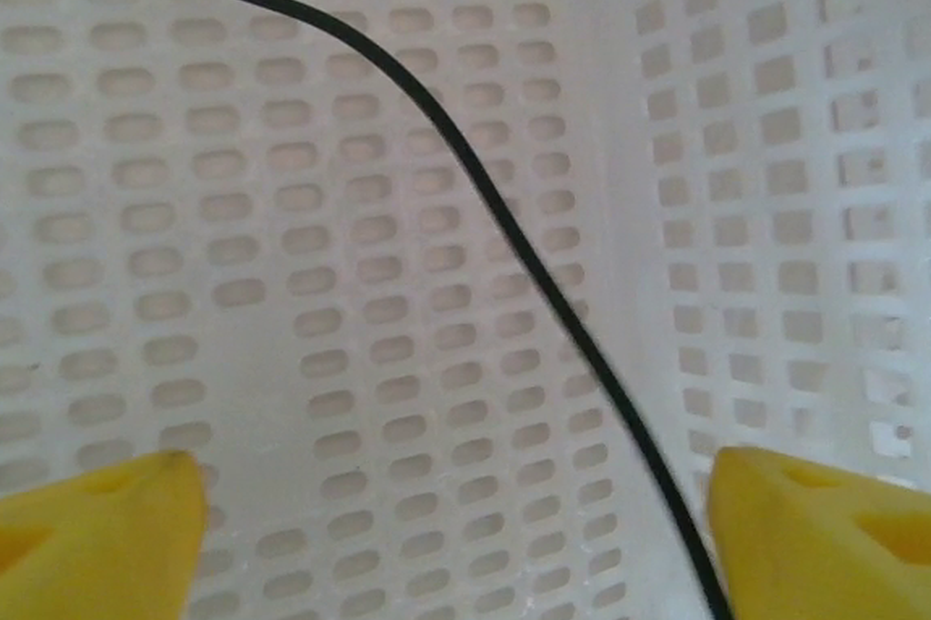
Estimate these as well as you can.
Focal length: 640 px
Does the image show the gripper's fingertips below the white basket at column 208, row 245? yes
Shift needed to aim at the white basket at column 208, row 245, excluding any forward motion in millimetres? left 52, up 14
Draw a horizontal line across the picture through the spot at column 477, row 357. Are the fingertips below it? yes
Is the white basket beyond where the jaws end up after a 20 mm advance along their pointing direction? yes
